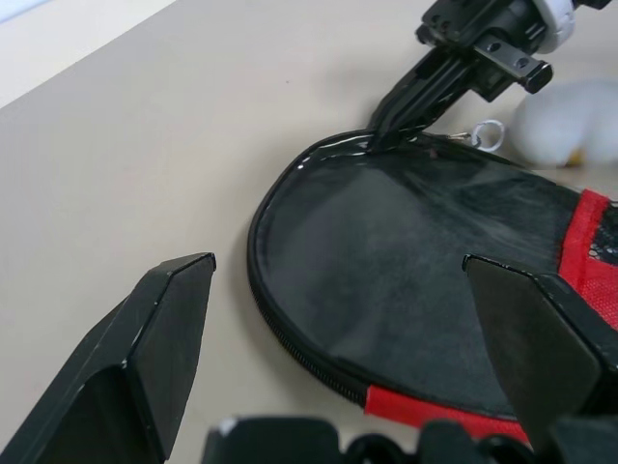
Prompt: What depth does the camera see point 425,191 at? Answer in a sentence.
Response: It's roughly 9.0 in from the lens.

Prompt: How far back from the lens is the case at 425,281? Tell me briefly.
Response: 7.5 in or so.

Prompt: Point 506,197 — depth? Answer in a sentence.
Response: It's about 8.8 in away.

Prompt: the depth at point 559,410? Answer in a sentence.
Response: Point 559,410 sits about 2.6 in away.

